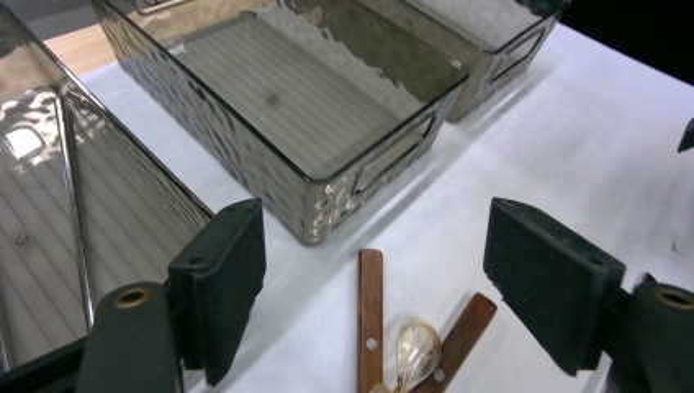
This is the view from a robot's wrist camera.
Please report the distance between the lens and pixel 478,197. Use mm. Digits only.
285
Work out how far pixel 545,182 is from pixel 316,202. Use mm. Digits only.
219
Find the depth of pixel 490,313. Use mm. Digits only.
222
What's the distance from my viewpoint to pixel 316,202 in mm? Digits only.
192
Please report the distance between the lens and pixel 339,233. Use mm. Digits only.
251
What's farther from the viewpoint: pixel 216,367 or pixel 301,89?
pixel 301,89
Not the pixel distance, the real one: how far is pixel 301,89 from pixel 339,233 in mm? Digits only.
151
